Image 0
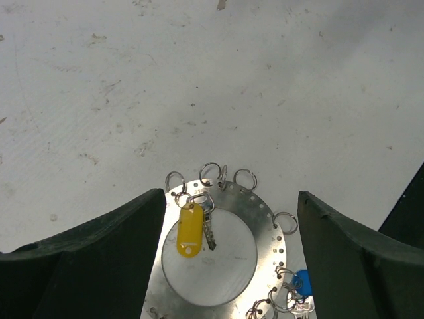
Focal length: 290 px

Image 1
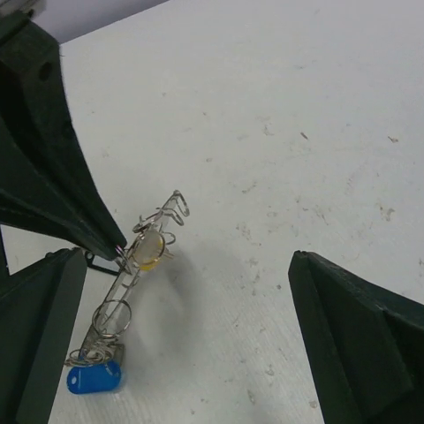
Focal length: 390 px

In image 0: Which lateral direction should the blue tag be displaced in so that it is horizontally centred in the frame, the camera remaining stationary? Left
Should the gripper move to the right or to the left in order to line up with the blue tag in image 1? Left
